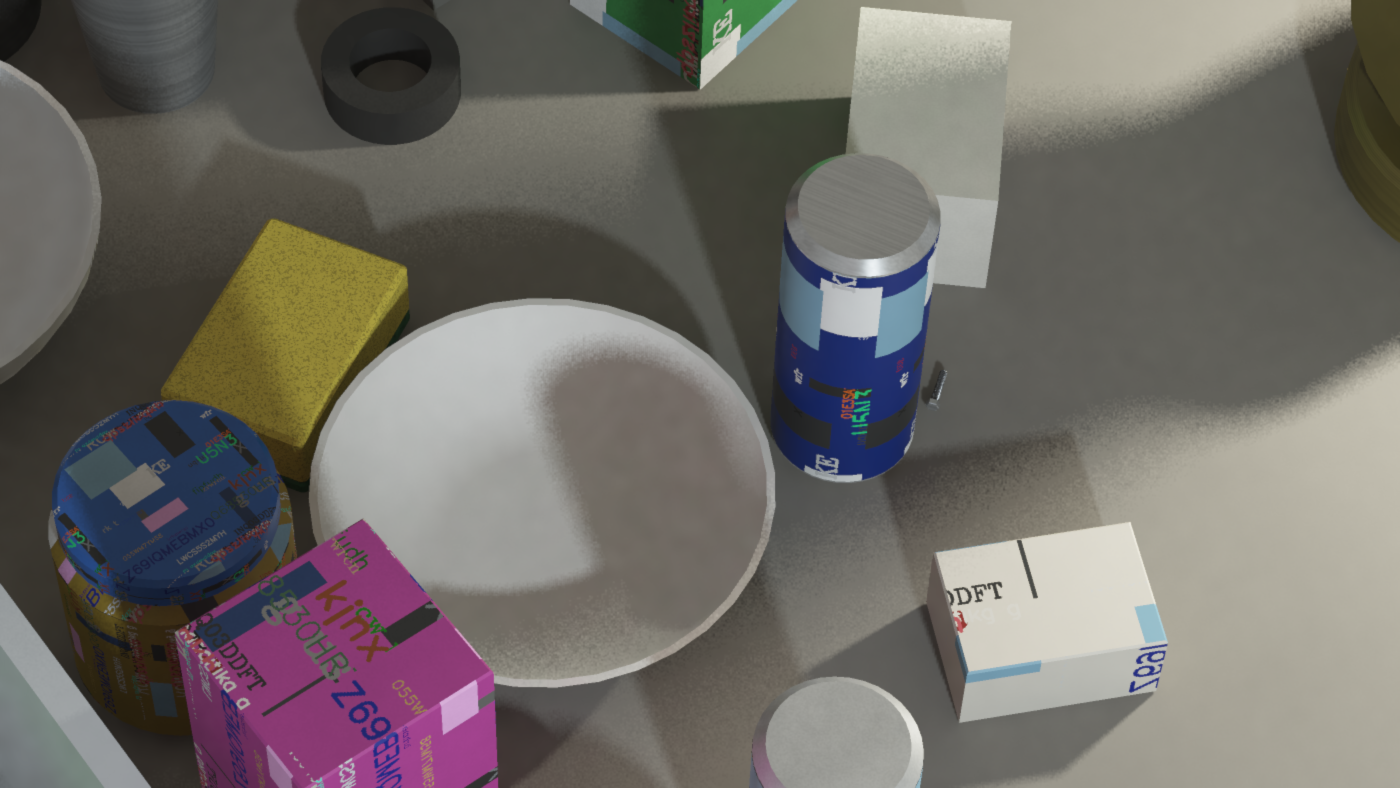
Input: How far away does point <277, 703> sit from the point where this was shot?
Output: 1.08 m
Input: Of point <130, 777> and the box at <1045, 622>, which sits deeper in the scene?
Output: the box at <1045, 622>
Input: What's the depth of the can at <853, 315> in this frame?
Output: 1.28 m
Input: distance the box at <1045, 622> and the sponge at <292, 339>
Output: 0.29 m
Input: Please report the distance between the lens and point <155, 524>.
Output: 1.23 m
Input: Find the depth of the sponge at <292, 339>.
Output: 1.36 m
